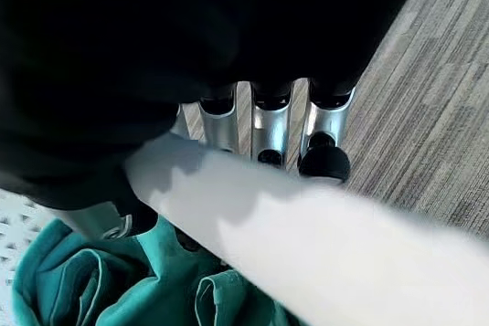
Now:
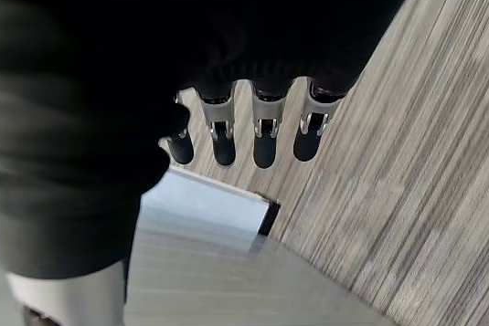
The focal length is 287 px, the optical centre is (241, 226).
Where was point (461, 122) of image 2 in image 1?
[402, 156]
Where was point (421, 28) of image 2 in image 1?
[378, 74]
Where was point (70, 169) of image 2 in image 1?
on the gripper
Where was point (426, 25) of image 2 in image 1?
[383, 71]
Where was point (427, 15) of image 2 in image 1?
[384, 64]
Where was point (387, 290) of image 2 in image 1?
hidden
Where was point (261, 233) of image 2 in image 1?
hidden
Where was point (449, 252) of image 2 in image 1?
hidden
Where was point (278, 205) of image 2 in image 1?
hidden
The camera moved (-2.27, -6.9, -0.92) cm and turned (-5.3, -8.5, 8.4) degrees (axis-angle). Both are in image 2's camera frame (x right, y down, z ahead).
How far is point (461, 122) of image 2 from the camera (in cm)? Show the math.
Same point in image 1: (402, 156)
Lens distortion: small
With the camera's turn undone = (402, 156) rotated by (5.3, 8.5, -8.4) degrees = (454, 89)
Shift in y = 89 - 122 = -33 px
Pixels from centre = 89 - 226 = -137 px
Depth = (focal length * move down - pixels from centre * move ahead) / shift = (287 * (-6.9) - (-137) * (-0.92)) / (-33) = (-1980.3 - 126.04) / (-33) = -2106.34 / (-33) = 63.8 cm
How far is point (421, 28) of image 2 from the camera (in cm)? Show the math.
Same point in image 1: (378, 74)
Lens distortion: small
With the camera's turn undone = (378, 74) rotated by (5.3, 8.5, -8.4) degrees = (415, -2)
Shift in y = -2 - 28 = -30 px
Pixels from centre = -2 - 226 = -228 px
Depth = (focal length * move down - pixels from centre * move ahead) / shift = (287 * (-6.9) - (-228) * (-0.92)) / (-30) = (-1980.3 - 209.76) / (-30) = -2190.06 / (-30) = 73.0 cm
